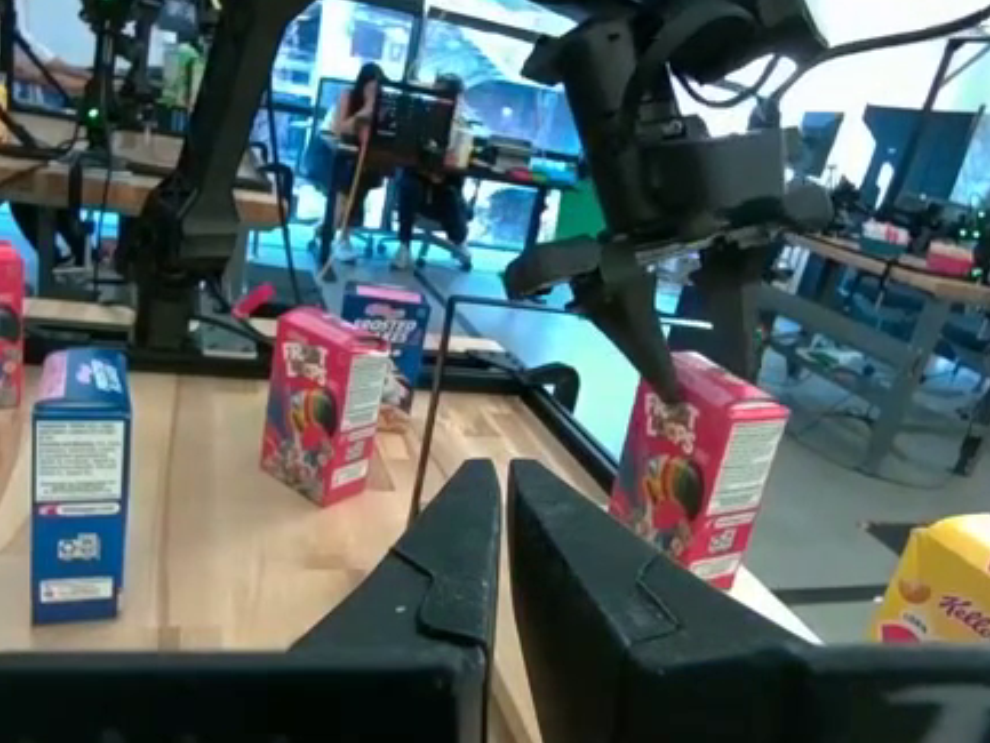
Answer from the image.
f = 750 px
Q1. Which side edge of the image, left or right, would the yellow cereal box located at column 981, row 590 reach first if pushed sideways along the shortest route out?
A1. right

Q2. Is the horizontal gap from the yellow cereal box located at column 981, row 590 to the right edge bigger than half the image width?
A2. no

Q3. Someone sees this photo reflected in a mirror. Which half, left or right, should they look at to find the blue cereal box located at column 81, row 410?
A3. right

